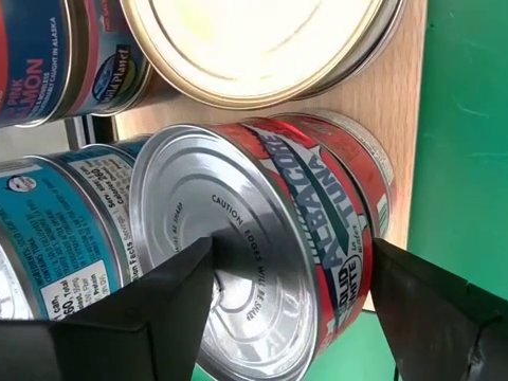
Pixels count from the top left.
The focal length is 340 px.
Should you shift left or right to be lined up with the gold-lidded tin at (x=251, y=42)? Reply in plain English.

With the gripper as reference, the gold-lidded tin at (x=251, y=42) sits to the left.

how much do we shift the wrist sideways to center the fingers on the blue-labelled tin at (x=38, y=243)
Reply in plain English.

Laterally, the blue-labelled tin at (x=38, y=243) lies away from the gripper tips by 8.4cm to the left.

In the wrist camera, up or down from the end effector centerline, how far is the gold-lidded tin at (x=251, y=42)? Reply in plain English.

The gripper's vertical error to the gold-lidded tin at (x=251, y=42), expressed in its own frame, is 6.2cm up.

how far do the fingers have to go forward to get to the gold-lidded tin at (x=251, y=42)
Reply in plain English.

The axial distance from the jaws to the gold-lidded tin at (x=251, y=42) is 0.6cm.

